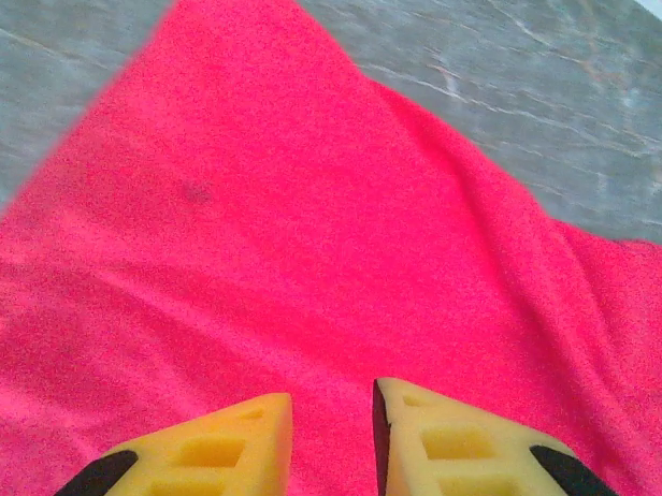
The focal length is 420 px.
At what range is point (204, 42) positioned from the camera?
0.576ft

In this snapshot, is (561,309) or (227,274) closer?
(227,274)

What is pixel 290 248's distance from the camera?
0.18 metres

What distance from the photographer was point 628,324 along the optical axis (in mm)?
231

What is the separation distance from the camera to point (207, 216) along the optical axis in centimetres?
17.5

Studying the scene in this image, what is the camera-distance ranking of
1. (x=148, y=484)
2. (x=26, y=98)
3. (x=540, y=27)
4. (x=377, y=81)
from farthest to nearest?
1. (x=540, y=27)
2. (x=377, y=81)
3. (x=26, y=98)
4. (x=148, y=484)

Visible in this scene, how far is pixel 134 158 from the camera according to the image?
16.9cm

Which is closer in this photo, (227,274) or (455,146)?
(227,274)

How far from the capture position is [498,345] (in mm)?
207

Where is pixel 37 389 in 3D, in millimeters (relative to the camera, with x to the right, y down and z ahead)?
(-114, 55, 161)

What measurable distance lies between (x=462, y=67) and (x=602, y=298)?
0.467 ft

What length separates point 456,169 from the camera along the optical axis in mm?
205

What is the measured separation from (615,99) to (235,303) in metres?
0.23

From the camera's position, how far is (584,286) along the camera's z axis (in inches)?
8.68

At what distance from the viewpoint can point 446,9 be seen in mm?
205

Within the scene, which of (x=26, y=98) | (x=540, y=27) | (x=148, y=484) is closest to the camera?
(x=148, y=484)

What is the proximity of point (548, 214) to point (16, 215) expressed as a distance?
241 mm

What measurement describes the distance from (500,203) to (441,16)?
0.10 metres

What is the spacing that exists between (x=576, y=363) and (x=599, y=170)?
0.10m

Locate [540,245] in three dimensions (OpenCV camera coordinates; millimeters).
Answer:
(105, -1, 212)

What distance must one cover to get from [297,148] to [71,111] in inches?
3.57

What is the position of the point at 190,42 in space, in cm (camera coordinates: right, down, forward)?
(-5.9, -8.6, 17.4)
